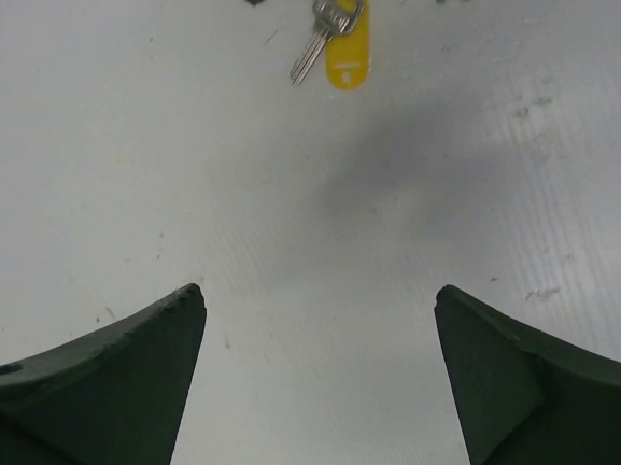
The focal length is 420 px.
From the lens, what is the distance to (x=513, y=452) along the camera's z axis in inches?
3.41

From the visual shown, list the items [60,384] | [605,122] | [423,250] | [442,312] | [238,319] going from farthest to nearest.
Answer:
[238,319], [423,250], [605,122], [442,312], [60,384]

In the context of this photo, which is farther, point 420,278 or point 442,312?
point 420,278

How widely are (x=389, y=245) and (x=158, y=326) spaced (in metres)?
0.151

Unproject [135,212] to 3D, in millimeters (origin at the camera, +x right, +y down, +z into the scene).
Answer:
(-117, -13, 284)

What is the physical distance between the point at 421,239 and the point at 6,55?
0.293 meters

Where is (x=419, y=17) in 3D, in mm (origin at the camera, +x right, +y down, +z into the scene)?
(52, -102, 199)

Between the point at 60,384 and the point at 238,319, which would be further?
the point at 238,319

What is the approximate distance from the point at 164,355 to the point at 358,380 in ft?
0.585

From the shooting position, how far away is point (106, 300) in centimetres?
31.6

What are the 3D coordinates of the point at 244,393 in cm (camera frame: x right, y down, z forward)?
(-4.7, 11.5, 29.6)

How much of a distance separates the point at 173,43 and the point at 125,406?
21.5 cm

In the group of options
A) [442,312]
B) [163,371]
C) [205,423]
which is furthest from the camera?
[205,423]

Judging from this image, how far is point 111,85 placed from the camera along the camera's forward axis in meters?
0.264

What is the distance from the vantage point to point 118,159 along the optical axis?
0.910ft

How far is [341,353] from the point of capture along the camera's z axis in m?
0.261

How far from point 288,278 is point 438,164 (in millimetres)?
111

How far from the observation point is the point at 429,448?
0.259 metres

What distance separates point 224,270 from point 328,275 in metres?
0.071

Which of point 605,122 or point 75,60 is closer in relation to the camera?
point 605,122

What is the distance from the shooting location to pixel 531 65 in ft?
0.619

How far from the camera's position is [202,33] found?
0.236 metres

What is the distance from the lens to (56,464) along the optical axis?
6.9 centimetres
